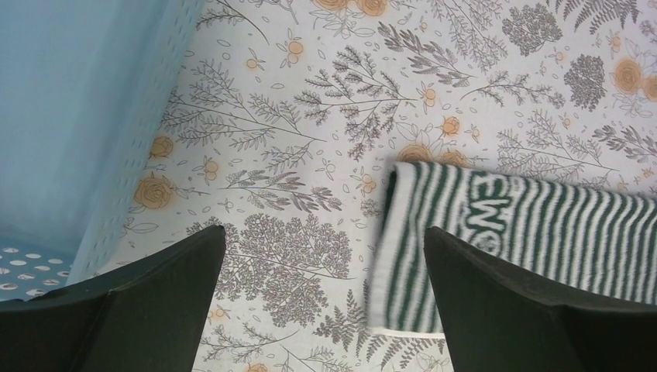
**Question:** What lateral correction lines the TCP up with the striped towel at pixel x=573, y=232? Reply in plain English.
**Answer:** Looks like 0.274 m right.

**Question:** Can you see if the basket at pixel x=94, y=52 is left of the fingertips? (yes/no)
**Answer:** Yes

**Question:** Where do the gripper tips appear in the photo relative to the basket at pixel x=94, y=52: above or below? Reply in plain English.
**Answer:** The gripper tips appear below the basket at pixel x=94, y=52 in the photo.

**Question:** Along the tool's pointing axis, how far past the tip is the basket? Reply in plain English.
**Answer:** Approximately 0.175 m.

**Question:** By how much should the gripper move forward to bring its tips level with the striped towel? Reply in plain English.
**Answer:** Around 0.120 m forward.

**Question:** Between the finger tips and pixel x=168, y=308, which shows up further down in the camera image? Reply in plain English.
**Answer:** Pixel x=168, y=308 is further down in the camera image.

